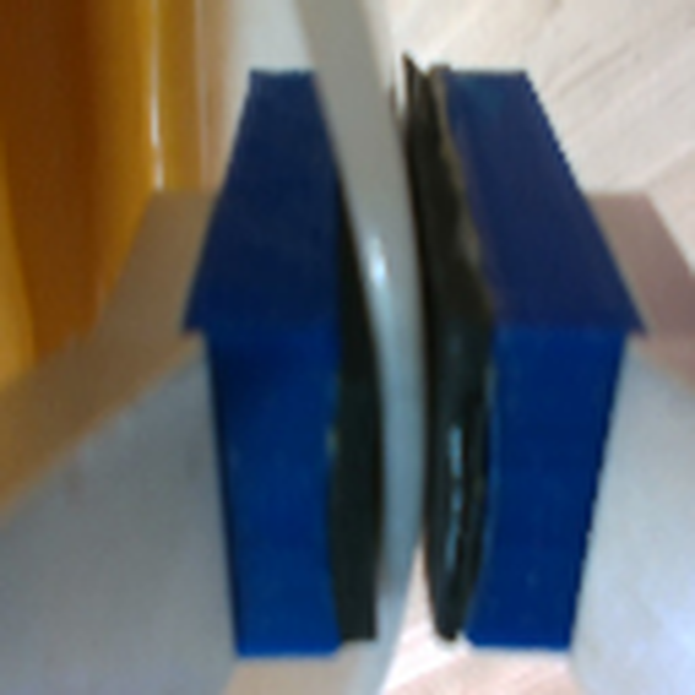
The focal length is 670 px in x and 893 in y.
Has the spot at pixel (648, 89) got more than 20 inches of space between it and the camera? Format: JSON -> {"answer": false}
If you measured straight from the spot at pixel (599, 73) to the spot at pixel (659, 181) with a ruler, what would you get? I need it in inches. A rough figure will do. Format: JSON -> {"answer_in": 2}
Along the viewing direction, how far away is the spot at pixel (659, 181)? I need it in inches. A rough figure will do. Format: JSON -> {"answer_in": 11}
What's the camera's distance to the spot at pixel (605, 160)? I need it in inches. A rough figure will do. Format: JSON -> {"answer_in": 11}
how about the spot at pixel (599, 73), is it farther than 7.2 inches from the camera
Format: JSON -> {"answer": true}
